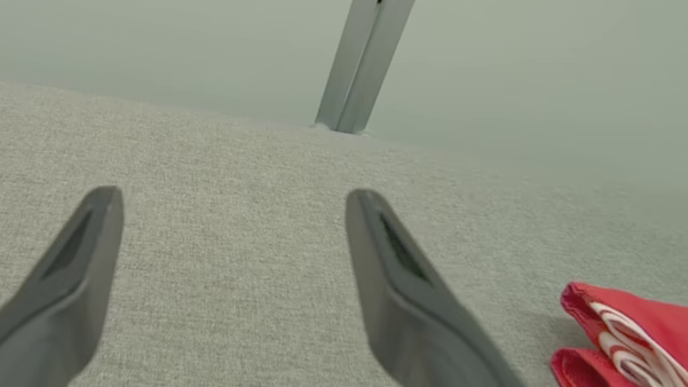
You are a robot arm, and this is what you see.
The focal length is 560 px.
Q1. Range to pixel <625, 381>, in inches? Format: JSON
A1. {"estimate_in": 10.8}

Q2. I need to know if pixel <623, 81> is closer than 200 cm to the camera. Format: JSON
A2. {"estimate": true}

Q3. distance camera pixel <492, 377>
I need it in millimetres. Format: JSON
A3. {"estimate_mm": 74}

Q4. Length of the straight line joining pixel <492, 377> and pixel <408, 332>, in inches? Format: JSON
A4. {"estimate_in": 0.5}

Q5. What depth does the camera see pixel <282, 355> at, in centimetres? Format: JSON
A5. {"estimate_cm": 24.1}

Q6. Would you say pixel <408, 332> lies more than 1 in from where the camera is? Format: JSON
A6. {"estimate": true}

